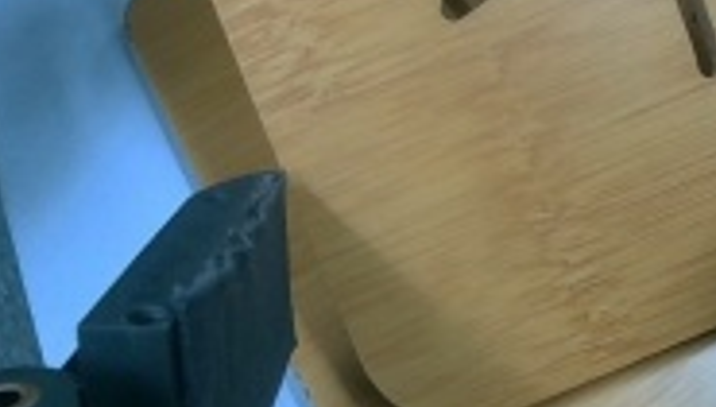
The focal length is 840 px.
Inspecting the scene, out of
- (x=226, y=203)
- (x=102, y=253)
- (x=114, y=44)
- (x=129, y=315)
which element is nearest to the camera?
(x=129, y=315)

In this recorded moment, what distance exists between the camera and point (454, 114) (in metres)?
0.110

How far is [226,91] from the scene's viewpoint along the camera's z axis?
0.152 meters

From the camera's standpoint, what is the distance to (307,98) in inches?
4.40

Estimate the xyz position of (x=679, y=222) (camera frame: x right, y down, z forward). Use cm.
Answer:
(3.7, 0.2, 9.3)

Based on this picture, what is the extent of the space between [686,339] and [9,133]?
0.437 ft

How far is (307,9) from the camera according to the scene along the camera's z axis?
0.365 ft

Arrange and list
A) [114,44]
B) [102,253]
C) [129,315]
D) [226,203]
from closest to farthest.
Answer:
[129,315] → [226,203] → [102,253] → [114,44]

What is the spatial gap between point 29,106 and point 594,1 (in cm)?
11.8

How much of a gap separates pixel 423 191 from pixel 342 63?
0.065 feet

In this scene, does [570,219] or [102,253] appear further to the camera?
[102,253]

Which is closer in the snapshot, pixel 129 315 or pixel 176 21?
pixel 129 315

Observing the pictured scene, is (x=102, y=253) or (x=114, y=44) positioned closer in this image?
(x=102, y=253)

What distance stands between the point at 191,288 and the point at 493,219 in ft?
0.161

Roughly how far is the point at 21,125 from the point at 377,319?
98 millimetres

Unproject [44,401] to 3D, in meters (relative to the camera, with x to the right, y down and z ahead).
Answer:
(-0.024, 0.015, 0.069)

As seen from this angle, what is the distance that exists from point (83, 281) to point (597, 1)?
0.315 feet

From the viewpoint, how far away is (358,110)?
11.1cm

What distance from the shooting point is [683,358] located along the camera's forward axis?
10.4 centimetres

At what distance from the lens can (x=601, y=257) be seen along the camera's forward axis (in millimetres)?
109

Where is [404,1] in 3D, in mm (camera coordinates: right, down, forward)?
(6, -27, 110)

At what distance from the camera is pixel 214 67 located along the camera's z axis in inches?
6.13

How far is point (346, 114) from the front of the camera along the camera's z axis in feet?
0.366
